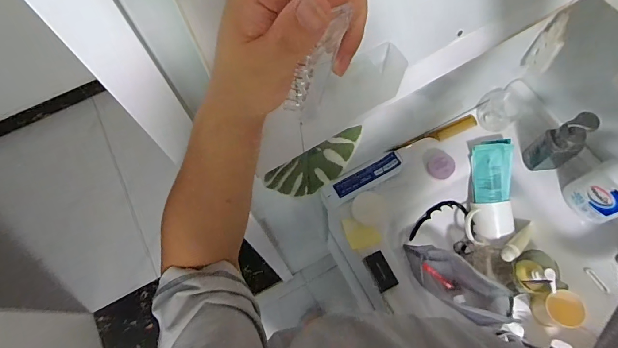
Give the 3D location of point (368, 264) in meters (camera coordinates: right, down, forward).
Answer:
(0.111, 0.168, 0.654)

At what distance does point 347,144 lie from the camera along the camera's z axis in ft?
1.790

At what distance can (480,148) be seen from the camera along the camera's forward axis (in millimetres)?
730

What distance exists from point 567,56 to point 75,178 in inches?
70.35

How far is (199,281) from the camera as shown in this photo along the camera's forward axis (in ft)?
1.003

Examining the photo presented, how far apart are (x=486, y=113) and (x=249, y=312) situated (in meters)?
0.684

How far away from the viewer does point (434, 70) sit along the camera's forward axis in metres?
0.401

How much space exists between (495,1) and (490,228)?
0.534 metres

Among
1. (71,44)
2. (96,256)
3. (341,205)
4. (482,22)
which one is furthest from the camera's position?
(96,256)

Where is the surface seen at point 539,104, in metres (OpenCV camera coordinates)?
(0.493, -0.149, 0.757)

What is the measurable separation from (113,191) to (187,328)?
5.505 ft

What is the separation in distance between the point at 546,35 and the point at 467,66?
0.509 ft

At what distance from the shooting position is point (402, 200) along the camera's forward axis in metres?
0.758

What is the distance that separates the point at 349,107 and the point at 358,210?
0.396m

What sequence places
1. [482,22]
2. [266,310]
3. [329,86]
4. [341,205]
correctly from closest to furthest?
[329,86] → [482,22] → [341,205] → [266,310]

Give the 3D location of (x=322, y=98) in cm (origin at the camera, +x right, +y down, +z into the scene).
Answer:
(1.2, -7.1, 33.1)

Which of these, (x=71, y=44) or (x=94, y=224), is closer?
(x=71, y=44)

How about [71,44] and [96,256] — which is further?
[96,256]

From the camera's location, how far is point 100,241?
1.687 metres

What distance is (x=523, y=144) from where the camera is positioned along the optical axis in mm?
760

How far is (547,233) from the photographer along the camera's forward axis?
747mm

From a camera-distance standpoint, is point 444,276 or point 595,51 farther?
point 444,276

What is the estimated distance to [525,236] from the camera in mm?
747
